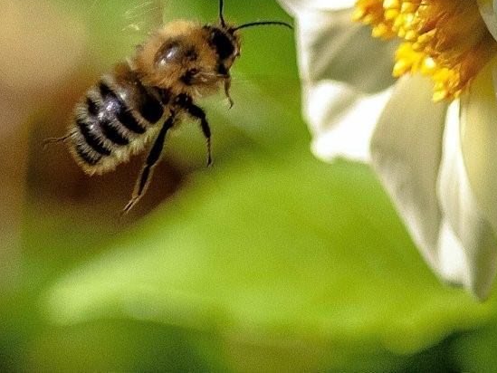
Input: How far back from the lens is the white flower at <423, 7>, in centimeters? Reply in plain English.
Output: The white flower at <423, 7> appears at a camera distance of 13.3 cm.
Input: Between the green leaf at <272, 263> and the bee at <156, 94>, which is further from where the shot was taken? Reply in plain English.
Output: Of the bee at <156, 94> and the green leaf at <272, 263>, the camera is farther from the green leaf.
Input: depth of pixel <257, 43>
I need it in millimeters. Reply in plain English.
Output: The range from the camera to pixel <257, 43> is 218 mm.
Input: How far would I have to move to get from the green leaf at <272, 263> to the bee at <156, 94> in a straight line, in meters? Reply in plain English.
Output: The green leaf at <272, 263> and the bee at <156, 94> sit about 0.032 m from each other.
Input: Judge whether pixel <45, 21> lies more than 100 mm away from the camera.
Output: yes
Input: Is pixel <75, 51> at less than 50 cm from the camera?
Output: yes
